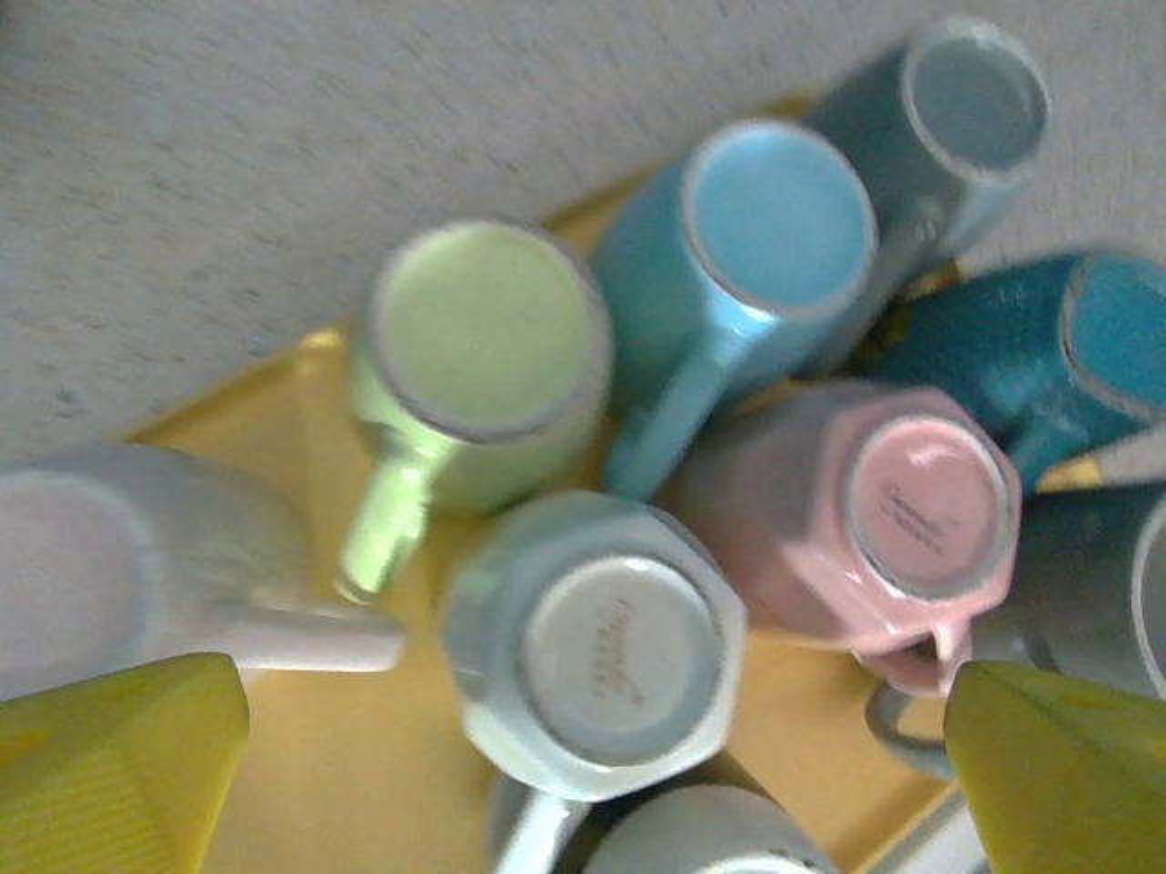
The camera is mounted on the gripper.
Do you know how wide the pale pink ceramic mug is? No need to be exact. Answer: I'd estimate 9 cm.
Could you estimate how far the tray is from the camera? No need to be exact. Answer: Around 24 cm.
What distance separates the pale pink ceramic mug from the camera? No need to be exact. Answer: Its depth is about 17 cm.
